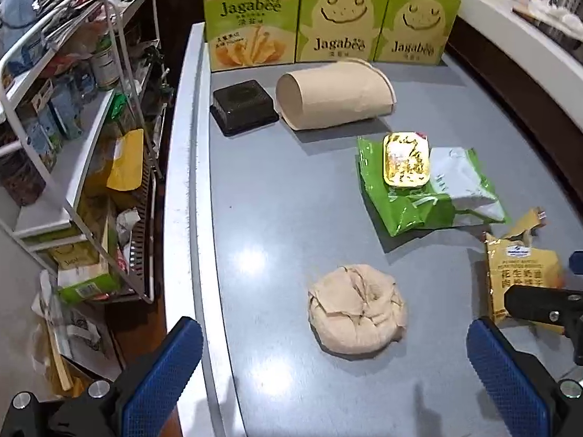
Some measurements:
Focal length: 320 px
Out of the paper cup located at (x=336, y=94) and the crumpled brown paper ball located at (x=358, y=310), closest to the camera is the crumpled brown paper ball.
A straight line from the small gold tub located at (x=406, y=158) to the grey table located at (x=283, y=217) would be 10.2 cm long.
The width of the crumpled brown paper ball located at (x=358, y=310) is 5.3 cm.
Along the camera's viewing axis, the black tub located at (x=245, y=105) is 25.4 cm out.
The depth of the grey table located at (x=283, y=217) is 22.3 cm.
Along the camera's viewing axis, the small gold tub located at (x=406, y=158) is 23.4 cm out.
